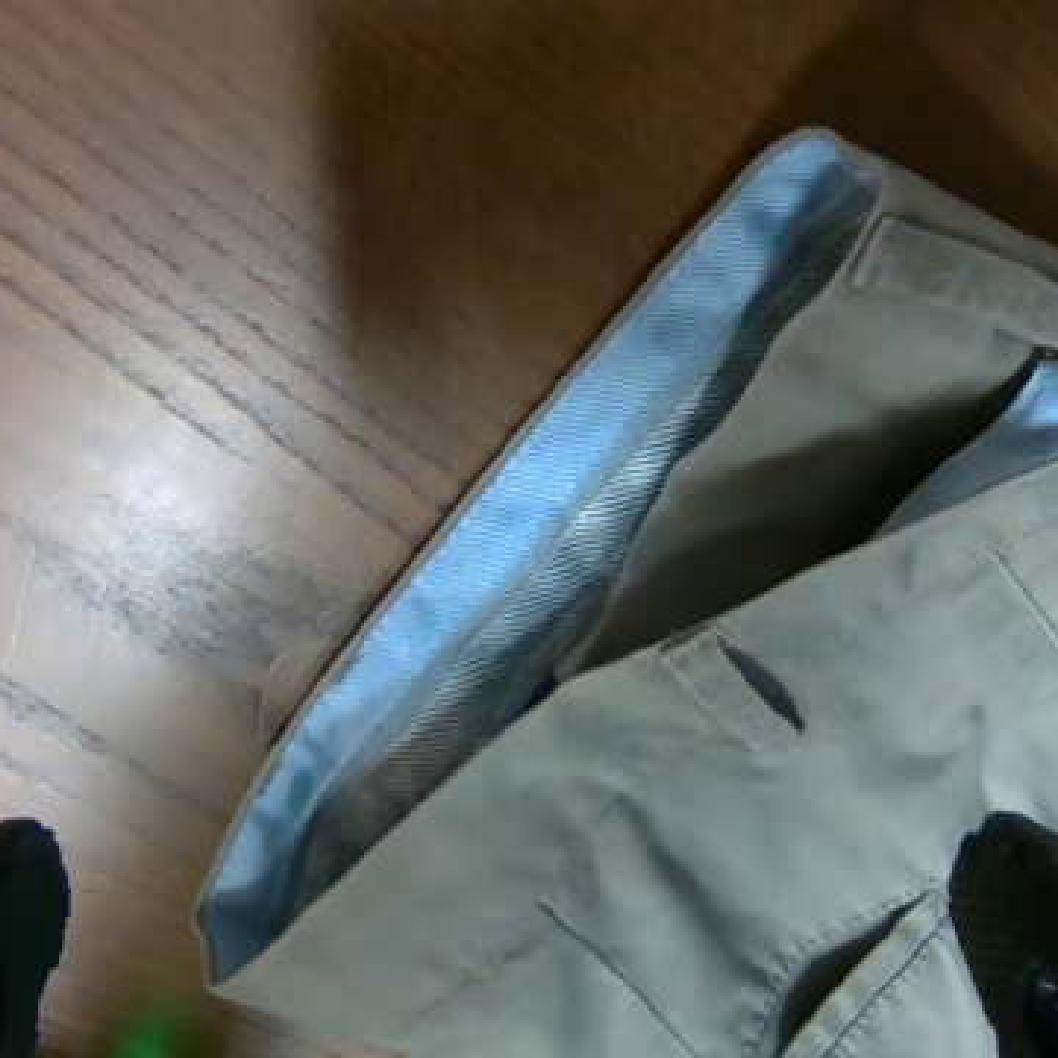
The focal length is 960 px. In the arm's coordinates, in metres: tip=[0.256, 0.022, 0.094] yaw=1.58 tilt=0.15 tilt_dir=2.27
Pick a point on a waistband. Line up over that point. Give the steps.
Waistband: pixel (539, 556)
Where the gripper would land: (451, 525)
Offset right in the picture ≈ 0.017 m
Offset up in the picture ≈ -0.004 m
Picture right, in the arm's axes = (cos(yaw), sin(yaw)) = (cos(1.58), sin(1.58)) = (-0.009, 1.000)
Picture up, in the arm's axes = (-sin(yaw), cos(yaw)) = (-1.000, -0.009)
Move = offset right · picture right + offset up · picture up = 0.017 · (-0.009, 1.000) + (-0.004) · (-1.000, -0.009) = (0.004, 0.017) m
New position = tip + move = (0.256, 0.022) + (0.004, 0.017) = (0.260, 0.039) m
Length of the move = √(0.004² + 0.017²) = 0.017 m
Lined up to begin with (within 0.02 m)? 0.017 < 0.02, so yes
